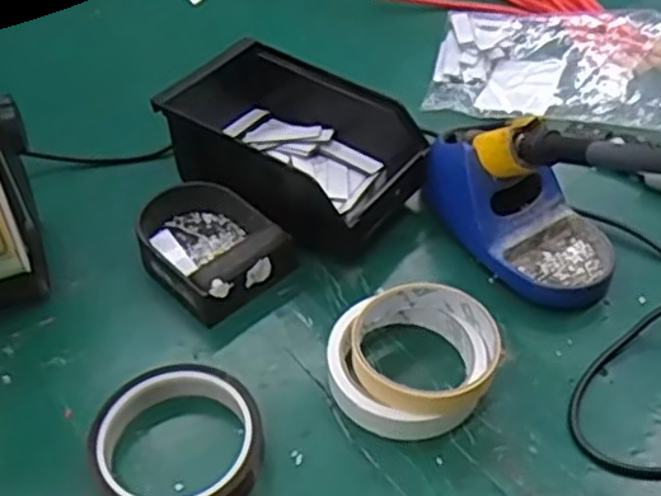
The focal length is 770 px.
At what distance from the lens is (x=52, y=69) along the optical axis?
2.350 ft

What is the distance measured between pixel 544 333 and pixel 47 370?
1.012 ft

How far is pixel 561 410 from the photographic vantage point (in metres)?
0.444

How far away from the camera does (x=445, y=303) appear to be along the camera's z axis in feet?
1.538

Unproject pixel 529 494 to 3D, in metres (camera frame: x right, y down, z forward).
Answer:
(0.106, 0.131, 0.407)

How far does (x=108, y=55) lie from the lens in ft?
2.403

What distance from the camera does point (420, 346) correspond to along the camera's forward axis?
0.480m

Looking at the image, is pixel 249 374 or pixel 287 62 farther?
pixel 287 62

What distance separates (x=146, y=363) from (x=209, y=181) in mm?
136

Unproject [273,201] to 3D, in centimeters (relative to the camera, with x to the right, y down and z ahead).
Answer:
(-3.7, -3.1, 50.9)

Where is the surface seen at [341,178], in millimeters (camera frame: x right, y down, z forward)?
(8, -50, 561)

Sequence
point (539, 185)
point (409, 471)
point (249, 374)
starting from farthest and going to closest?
point (539, 185), point (249, 374), point (409, 471)

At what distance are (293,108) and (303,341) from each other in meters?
0.209

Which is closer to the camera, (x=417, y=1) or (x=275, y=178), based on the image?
(x=275, y=178)

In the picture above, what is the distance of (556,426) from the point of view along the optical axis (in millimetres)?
435

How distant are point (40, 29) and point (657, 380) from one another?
0.623 m

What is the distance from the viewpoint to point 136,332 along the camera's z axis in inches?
19.34

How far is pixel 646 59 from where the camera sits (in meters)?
0.661

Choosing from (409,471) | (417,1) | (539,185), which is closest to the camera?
(409,471)

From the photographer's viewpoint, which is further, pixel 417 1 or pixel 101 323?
pixel 417 1

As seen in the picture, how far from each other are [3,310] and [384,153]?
0.283m

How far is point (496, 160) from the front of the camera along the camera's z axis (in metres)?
0.491

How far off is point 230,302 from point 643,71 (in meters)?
0.426
